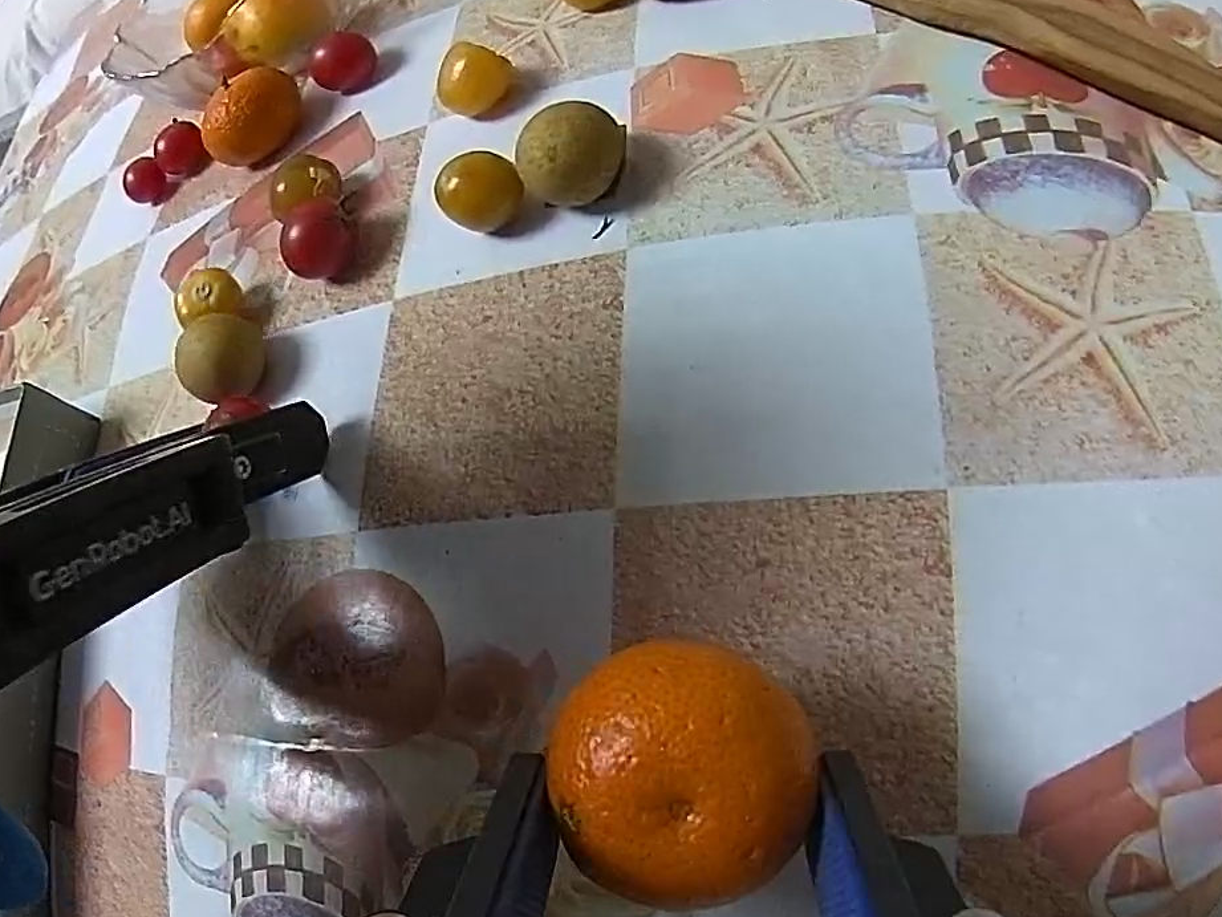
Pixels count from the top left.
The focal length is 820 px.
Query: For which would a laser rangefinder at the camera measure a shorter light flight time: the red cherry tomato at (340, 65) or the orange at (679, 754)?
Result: The orange.
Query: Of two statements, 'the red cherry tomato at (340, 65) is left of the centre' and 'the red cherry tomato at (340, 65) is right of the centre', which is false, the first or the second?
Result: The second.
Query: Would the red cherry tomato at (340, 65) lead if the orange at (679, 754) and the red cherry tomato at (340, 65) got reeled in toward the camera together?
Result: No.
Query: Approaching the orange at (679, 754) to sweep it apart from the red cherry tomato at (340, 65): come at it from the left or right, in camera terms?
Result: Left.
